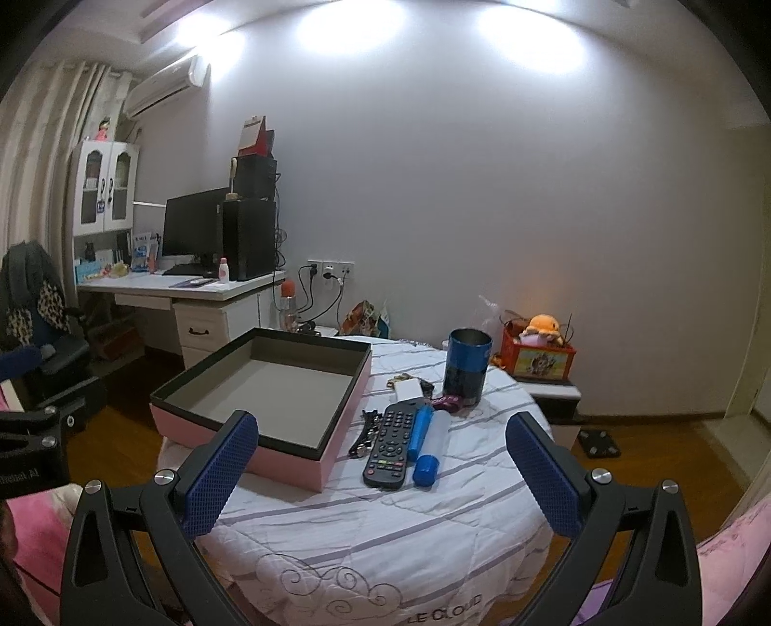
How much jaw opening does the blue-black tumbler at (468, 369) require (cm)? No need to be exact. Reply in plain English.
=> The blue-black tumbler at (468, 369) has a width of 6 cm.
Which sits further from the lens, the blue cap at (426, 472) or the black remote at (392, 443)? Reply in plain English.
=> Of the pair the black remote at (392, 443) and the blue cap at (426, 472), the one farther out is the black remote.
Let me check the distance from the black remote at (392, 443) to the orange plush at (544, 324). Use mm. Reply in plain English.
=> The segment joining the black remote at (392, 443) and the orange plush at (544, 324) has a length of 1125 mm.
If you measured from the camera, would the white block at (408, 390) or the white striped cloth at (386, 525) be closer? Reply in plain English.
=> Of the two, the white block at (408, 390) and the white striped cloth at (386, 525), the one nearest the camera is the white striped cloth.
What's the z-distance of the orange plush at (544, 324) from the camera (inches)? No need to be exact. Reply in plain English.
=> The orange plush at (544, 324) has a depth from the camera of 47 in.
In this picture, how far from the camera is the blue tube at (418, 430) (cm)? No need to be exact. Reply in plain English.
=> The estimated depth of the blue tube at (418, 430) from the camera is 35 cm.
